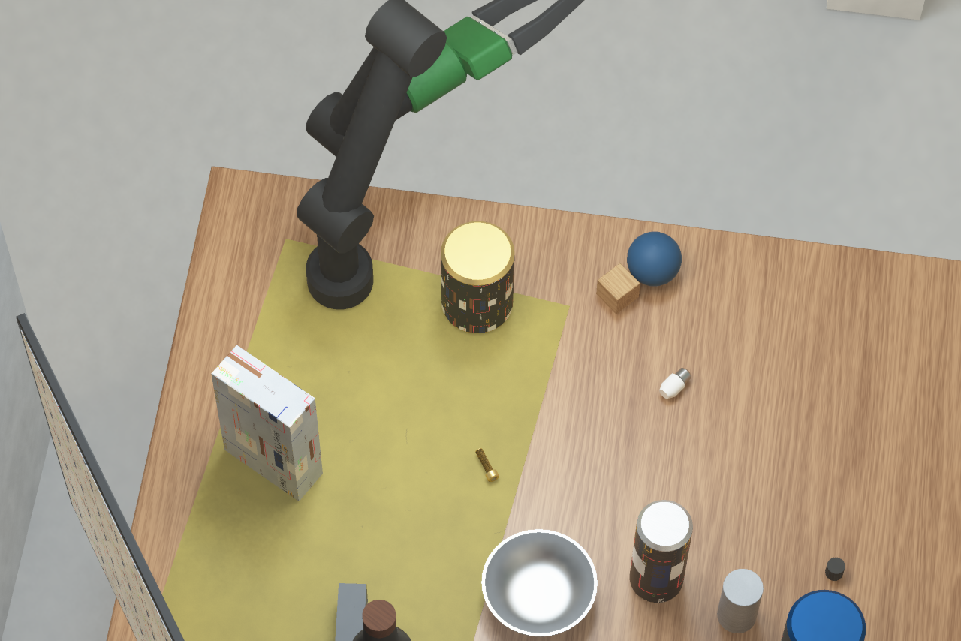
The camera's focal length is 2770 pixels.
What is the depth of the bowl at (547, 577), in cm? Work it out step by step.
Real span ≈ 10.9 cm
Opposite edges: (489, 607), (589, 557)
Apparent span = √((589 - 489)² + (607 - 557)²) = 112 px
Distance from the camera = focal length × real span / apparent span = 2770 × 10.9 / 112 = 269.6 cm
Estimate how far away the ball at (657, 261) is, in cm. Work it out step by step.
Real span ≈ 5.6 cm
Opposite edges: (635, 239), (673, 278)
Apparent span = √((673 - 635)² + (278 - 239)²) = 54 px
Distance from the camera = focal length × real span / apparent span = 2770 × 5.6 / 54 = 287.3 cm
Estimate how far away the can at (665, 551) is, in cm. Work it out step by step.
Real span ≈ 5.2 cm
Opposite edges: (633, 547), (688, 555)
Apparent span = √((688 - 633)² + (555 - 547)²) = 56 px
Distance from the camera = focal length × real span / apparent span = 2770 × 5.2 / 56 = 257.2 cm
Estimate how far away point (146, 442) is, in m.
3.557
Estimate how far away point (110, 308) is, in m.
3.650
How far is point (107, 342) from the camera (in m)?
3.626
